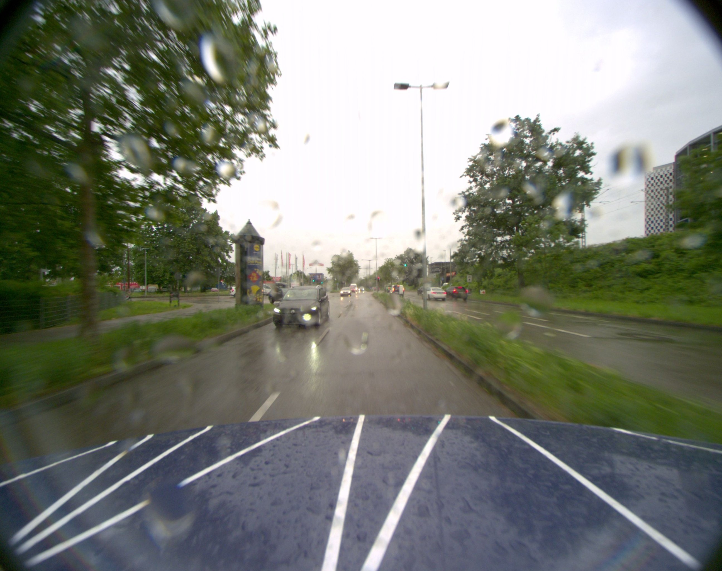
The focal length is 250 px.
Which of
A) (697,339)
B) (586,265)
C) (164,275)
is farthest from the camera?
(164,275)

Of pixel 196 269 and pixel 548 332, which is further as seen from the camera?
pixel 196 269

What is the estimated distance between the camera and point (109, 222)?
8903 millimetres

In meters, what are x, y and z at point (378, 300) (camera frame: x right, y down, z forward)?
(1.73, 1.31, 26.95)

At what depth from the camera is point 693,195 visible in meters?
10.1

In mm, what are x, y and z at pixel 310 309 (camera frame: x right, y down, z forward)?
(-2005, 803, 9787)

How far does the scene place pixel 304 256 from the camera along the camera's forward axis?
7583 centimetres

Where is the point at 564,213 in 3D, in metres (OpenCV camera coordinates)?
(23.66, -8.72, 29.70)

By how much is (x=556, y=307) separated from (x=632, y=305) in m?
4.78

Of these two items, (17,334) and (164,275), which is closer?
(17,334)

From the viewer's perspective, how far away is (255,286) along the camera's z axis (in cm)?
1424

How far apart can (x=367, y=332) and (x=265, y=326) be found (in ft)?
16.2

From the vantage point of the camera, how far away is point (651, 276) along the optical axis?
805 inches

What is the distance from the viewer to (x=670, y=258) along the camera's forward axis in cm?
1984

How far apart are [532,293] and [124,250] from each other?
118 feet

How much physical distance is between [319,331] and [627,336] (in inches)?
415

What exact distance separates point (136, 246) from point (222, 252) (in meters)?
55.3

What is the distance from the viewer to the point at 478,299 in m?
29.6

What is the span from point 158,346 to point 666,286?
2996 cm

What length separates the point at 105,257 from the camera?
53.1 metres

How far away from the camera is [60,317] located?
38.5 ft

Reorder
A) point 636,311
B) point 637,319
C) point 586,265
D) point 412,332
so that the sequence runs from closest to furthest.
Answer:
point 412,332
point 637,319
point 636,311
point 586,265

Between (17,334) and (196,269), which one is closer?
(17,334)
